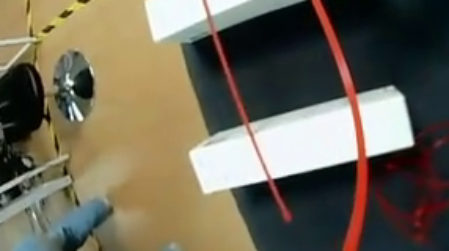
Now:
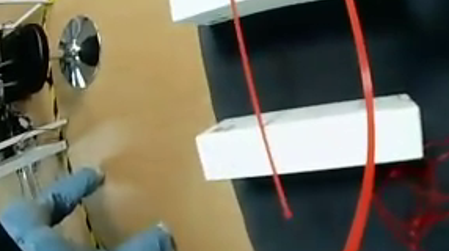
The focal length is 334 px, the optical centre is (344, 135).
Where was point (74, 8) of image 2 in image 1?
[63, 44]
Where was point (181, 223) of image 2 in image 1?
[191, 242]
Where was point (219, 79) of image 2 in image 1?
[206, 94]
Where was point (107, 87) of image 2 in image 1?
[104, 117]
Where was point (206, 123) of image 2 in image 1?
[199, 138]
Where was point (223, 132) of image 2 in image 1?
[215, 144]
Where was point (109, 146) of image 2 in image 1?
[113, 175]
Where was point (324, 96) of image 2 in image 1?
[311, 98]
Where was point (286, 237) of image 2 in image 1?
[291, 243]
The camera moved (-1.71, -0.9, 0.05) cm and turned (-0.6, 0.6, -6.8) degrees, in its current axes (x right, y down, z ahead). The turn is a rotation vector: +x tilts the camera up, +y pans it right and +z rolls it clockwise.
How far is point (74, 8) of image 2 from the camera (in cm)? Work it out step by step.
Match in image 1: (63, 44)
Lens distortion: too large to triangulate
Estimated depth ~ 122.4 cm
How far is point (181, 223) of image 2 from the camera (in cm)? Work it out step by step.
Match in image 1: (191, 242)
Lens distortion: too large to triangulate
Estimated depth ~ 146.5 cm
